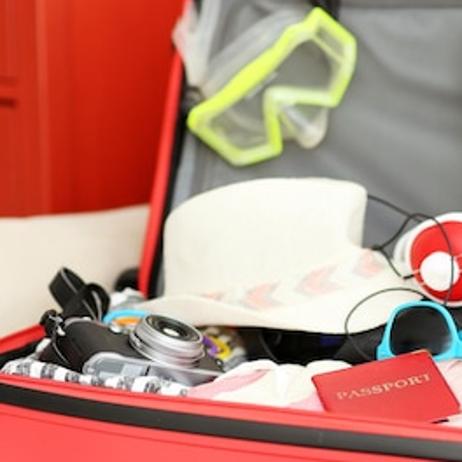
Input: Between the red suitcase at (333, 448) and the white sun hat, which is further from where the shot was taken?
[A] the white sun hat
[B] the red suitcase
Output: A
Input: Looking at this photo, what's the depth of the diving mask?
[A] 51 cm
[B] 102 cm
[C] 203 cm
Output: C
